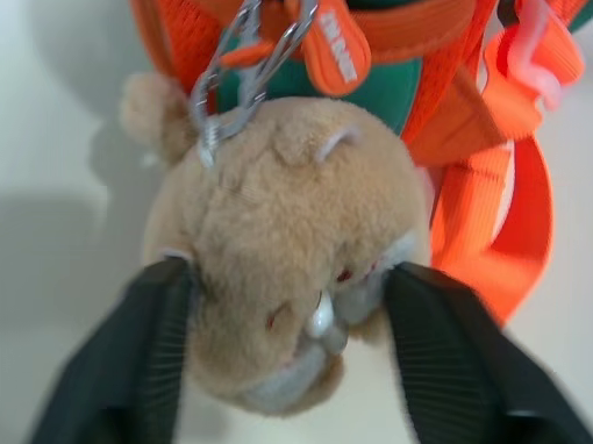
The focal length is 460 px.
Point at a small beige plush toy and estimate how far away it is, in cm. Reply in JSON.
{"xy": [286, 266], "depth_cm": 9.0}
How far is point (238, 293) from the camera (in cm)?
9.4
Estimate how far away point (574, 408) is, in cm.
6.5
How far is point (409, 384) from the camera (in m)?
0.09
